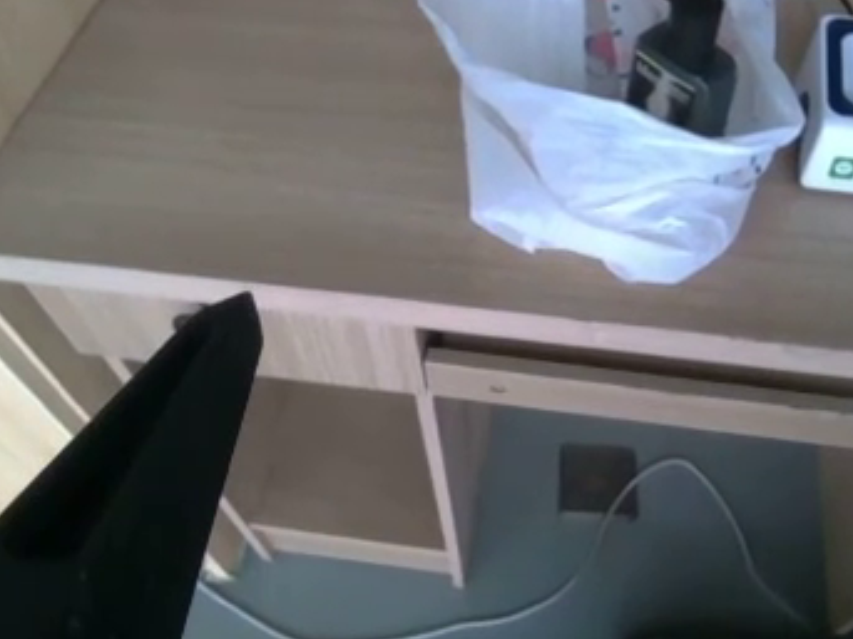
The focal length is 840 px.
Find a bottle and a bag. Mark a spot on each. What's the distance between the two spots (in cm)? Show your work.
Bottle: pixel (682, 73), depth ≈ 48.3 cm
Bag: pixel (605, 185), depth ≈ 46.9 cm
Gap across the image ≈ 8.3 cm
Depth gap = 48.3 - 46.9 = 1.4 cm
Distance = √(gap across the image² + depth gap²) = √(8.3² + 1.4²) = 8.4 cm
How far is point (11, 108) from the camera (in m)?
0.59
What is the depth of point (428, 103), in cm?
61.0
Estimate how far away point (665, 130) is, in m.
0.45
